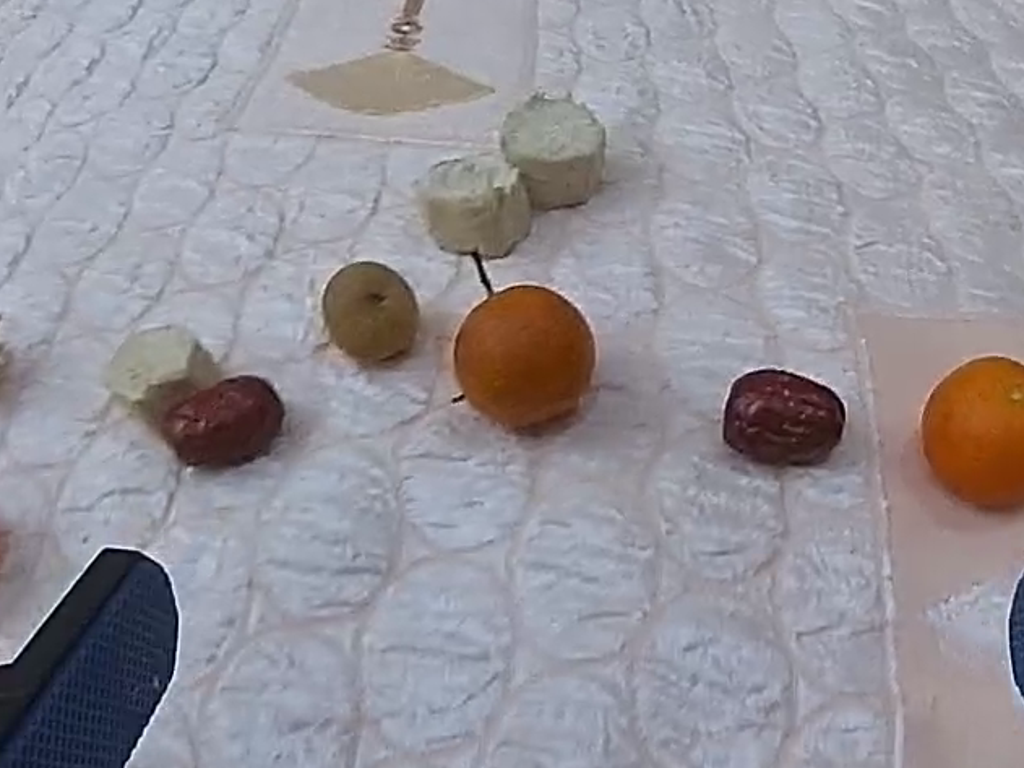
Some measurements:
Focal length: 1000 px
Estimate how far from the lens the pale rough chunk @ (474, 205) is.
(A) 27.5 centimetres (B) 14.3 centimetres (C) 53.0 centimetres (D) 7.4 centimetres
A
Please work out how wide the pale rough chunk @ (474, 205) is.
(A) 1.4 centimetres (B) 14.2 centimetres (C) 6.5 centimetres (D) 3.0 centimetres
D
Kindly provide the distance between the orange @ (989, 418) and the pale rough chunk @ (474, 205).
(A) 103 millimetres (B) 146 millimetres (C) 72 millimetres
B
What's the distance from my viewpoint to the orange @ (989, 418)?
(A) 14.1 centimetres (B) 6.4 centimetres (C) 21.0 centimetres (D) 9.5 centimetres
C
